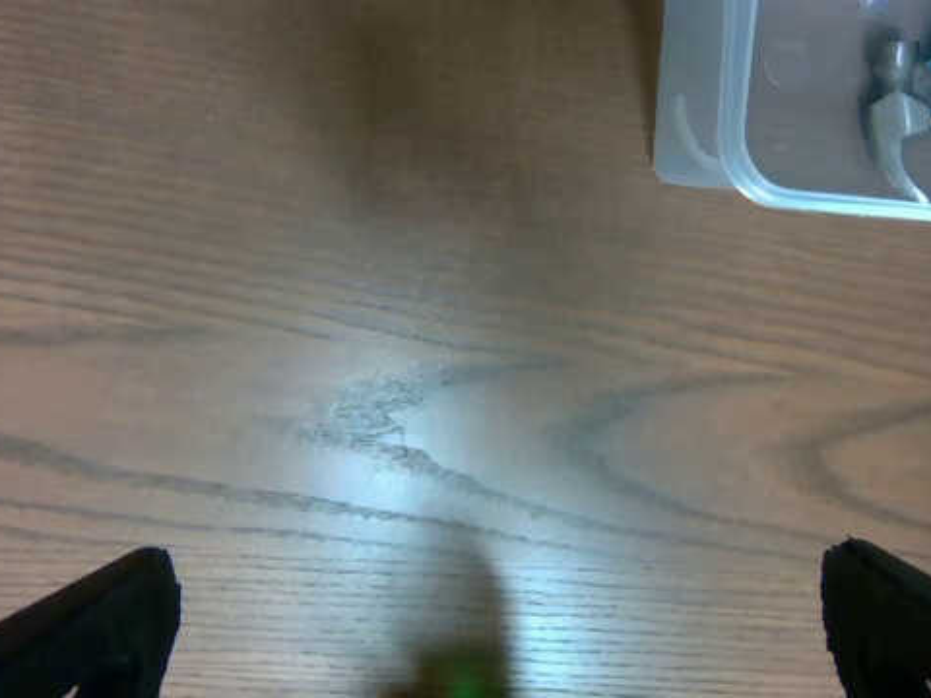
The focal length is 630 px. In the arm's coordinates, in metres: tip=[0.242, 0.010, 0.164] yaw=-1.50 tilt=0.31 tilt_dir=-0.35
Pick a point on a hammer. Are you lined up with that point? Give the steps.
Hammer: pixel (900, 119)
Where the gripper would land: (464, 358)
Gap right in the picture ≈ 0.186 m
Gap up in the picture ≈ 0.101 m
Picture right, in the arm's axes = (cos(yaw), sin(yaw)) = (cos(-1.50), sin(-1.50)) = (0.071, -0.997)
Picture up, in the arm's axes = (-sin(yaw), cos(yaw)) = (0.997, 0.071)
Move = gap right · picture right + gap up · picture up = 0.186 · (0.071, -0.997) + 0.101 · (0.997, 0.071) = (0.114, -0.178) m
Target = tip + move = (0.242, 0.010) + (0.114, -0.178) = (0.356, -0.168) m
Distance to move = √(0.114² + (-0.178)²) = 0.211 m
Lined up (within 0.02 m)? 0.211 ≥ 0.02, so no
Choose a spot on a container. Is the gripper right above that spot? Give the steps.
Container: pixel (798, 154)
Where the gripper would land: (464, 358)
Gap right in the picture ≈ 0.141 m
Gap up in the picture ≈ 0.086 m
Picture right, in the arm's axes = (cos(yaw), sin(yaw)) = (cos(-1.50), sin(-1.50)) = (0.071, -0.997)
Picture up, in the arm's axes = (-sin(yaw), cos(yaw)) = (0.997, 0.071)
Move = gap right · picture right + gap up · picture up = 0.141 · (0.071, -0.997) + 0.086 · (0.997, 0.071) = (0.096, -0.134) m
Target = tip + move = (0.242, 0.010) + (0.096, -0.134) = (0.338, -0.124) m
Distance to move = √(0.096² + (-0.134)²) = 0.165 m
Lined up (within 0.02 m)? 0.165 ≥ 0.02, so no
